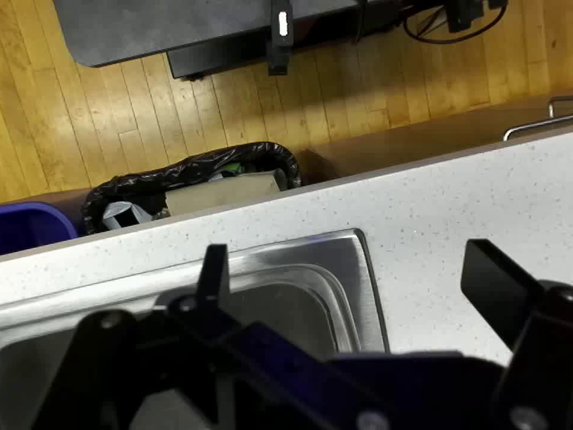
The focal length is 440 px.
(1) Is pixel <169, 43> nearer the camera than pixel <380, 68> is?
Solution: Yes.
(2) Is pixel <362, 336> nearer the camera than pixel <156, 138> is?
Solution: Yes.
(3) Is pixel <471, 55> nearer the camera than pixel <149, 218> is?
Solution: No.
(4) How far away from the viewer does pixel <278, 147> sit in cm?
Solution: About 77.0 cm.
